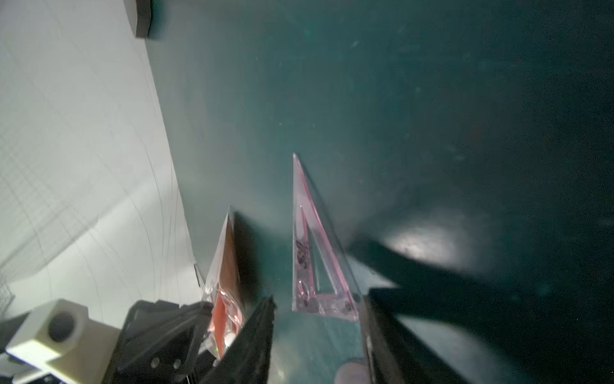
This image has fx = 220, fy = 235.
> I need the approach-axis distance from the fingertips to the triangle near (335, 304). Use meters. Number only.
0.011
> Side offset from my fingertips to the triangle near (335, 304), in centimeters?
right 1.2
